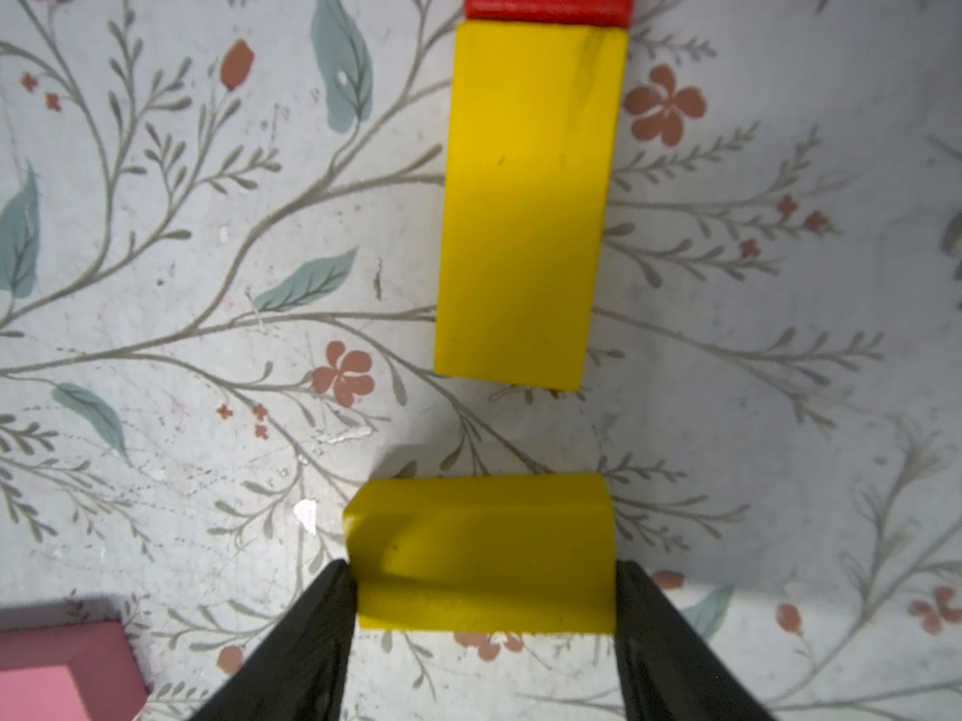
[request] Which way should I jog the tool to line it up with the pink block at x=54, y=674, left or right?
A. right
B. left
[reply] B
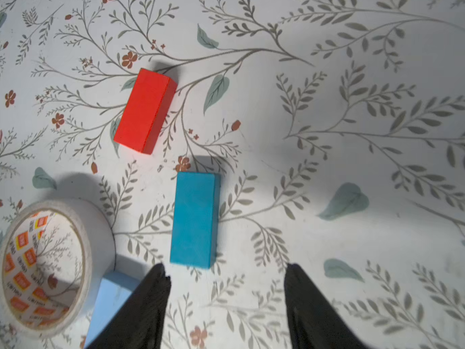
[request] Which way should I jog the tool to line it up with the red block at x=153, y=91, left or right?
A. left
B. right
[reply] A
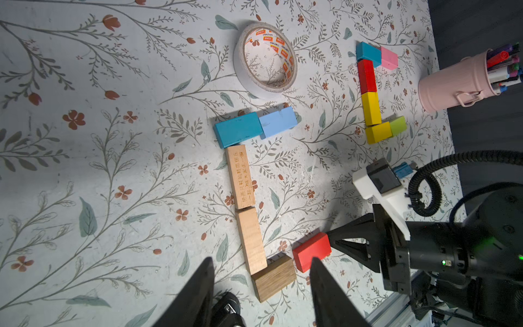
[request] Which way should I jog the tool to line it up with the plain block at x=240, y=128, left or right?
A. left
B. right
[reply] A
